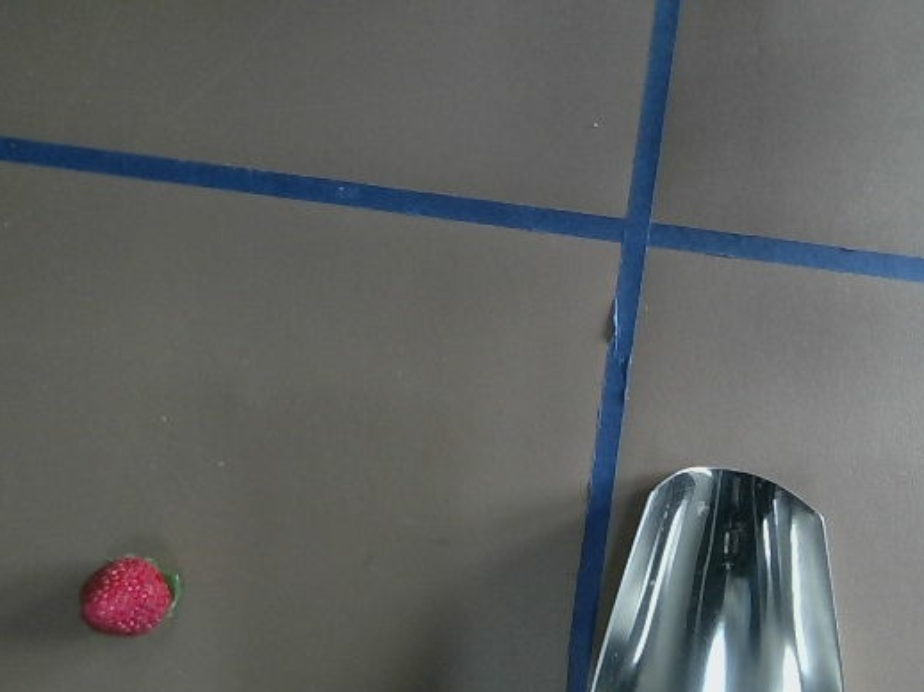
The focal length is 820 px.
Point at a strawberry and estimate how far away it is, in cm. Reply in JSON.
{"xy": [129, 596], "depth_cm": 32.0}
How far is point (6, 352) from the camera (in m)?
0.339
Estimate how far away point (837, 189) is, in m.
0.342
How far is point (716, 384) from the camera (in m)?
0.343
